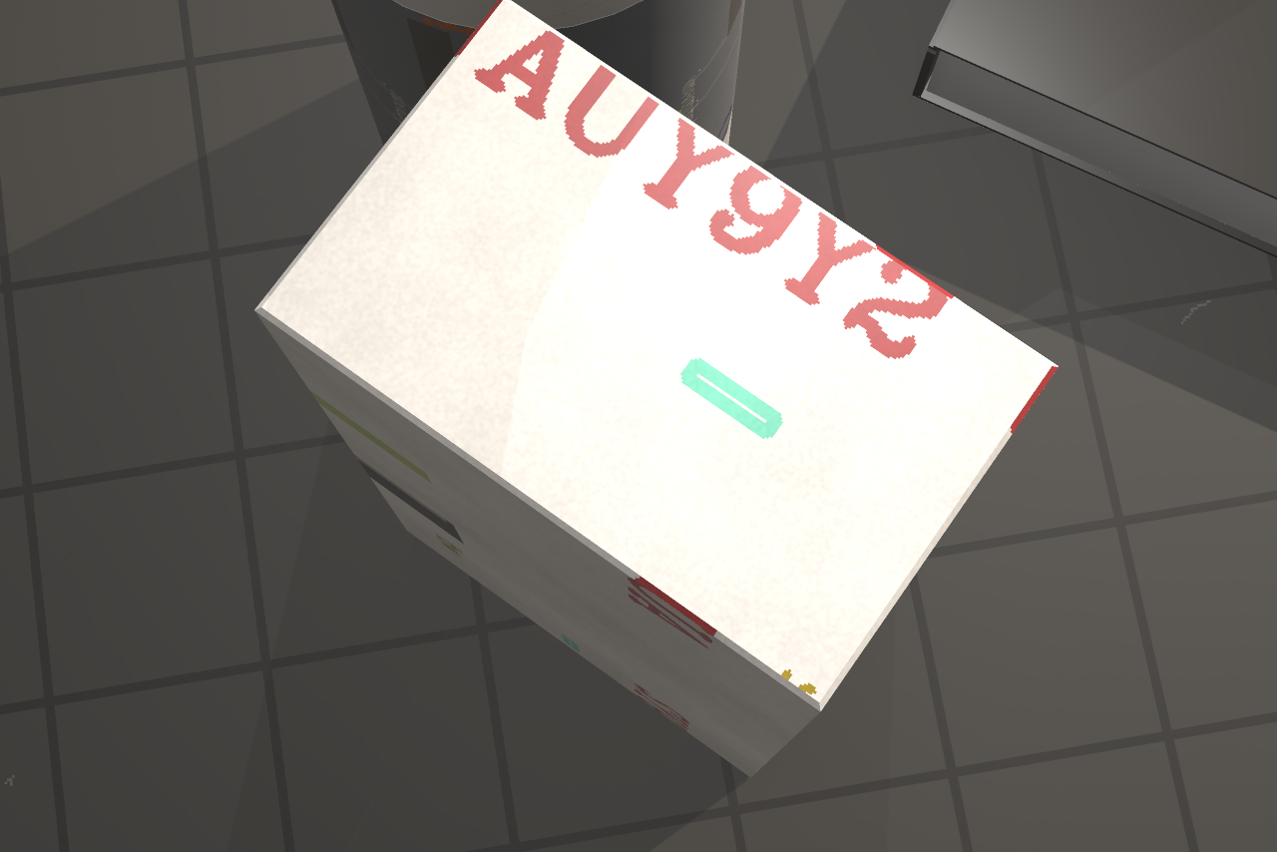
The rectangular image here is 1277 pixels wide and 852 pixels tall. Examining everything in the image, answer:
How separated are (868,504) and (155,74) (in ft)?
0.862

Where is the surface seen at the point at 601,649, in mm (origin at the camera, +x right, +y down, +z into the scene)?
(-7, 43, 383)

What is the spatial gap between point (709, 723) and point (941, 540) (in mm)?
88

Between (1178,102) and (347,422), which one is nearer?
(347,422)

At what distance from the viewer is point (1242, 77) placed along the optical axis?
0.427 metres

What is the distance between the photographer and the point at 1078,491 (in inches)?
17.18

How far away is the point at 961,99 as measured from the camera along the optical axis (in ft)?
1.483

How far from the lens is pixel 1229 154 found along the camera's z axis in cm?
42.3

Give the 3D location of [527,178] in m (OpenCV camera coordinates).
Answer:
(-0.015, -0.034, 0.268)

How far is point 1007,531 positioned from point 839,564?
0.612ft

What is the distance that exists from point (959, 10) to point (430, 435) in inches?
8.49

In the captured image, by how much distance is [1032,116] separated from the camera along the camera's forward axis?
0.443 m

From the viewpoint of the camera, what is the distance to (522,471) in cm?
25.9

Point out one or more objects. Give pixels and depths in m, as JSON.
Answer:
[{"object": "box", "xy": [644, 384], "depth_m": 0.262}]

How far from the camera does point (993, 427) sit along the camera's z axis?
10.25 inches

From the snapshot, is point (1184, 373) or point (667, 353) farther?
point (1184, 373)

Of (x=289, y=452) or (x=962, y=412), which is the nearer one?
(x=962, y=412)

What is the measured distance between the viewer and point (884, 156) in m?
0.454
